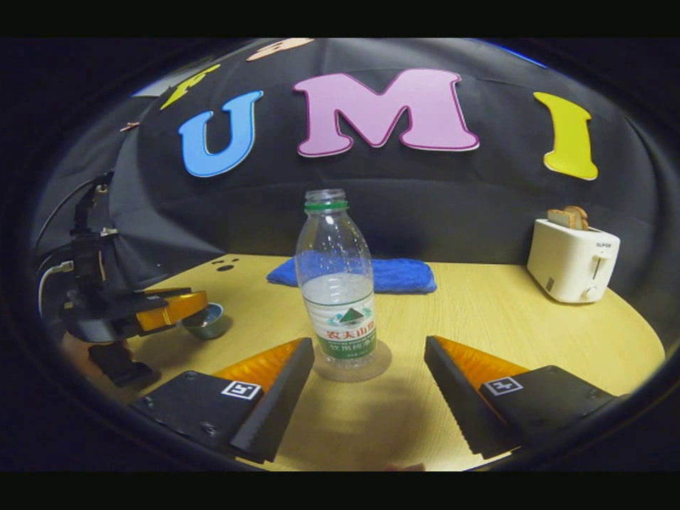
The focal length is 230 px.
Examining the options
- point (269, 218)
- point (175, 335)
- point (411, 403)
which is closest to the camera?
point (411, 403)

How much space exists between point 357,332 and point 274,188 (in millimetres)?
509

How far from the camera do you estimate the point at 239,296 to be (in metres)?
0.47

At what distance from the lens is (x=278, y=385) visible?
86mm

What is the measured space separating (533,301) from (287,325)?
18.04 inches

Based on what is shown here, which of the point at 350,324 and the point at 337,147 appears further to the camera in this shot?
the point at 337,147

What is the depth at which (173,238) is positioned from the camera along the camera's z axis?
701 mm

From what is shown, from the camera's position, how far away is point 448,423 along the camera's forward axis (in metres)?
0.14

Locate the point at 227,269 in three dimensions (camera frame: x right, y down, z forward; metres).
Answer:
(-0.339, 0.041, 0.645)

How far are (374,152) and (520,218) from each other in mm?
398

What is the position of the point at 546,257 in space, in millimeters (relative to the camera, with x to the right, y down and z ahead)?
(428, -9, 346)

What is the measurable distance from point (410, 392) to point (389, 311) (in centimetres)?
17.9

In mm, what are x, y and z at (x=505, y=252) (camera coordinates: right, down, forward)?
(428, -19, 499)

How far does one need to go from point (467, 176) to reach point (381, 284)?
34.1cm

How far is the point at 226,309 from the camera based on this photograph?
0.41m

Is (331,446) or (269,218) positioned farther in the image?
(269,218)

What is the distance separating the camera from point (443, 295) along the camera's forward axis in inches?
15.57

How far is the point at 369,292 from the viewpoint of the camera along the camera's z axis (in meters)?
0.20

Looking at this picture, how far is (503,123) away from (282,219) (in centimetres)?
63.8

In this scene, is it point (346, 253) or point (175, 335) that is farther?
point (175, 335)

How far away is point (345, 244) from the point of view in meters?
0.19

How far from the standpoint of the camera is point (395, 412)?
17.1 centimetres

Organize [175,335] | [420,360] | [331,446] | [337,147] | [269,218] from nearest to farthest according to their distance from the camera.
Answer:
[331,446], [420,360], [175,335], [337,147], [269,218]
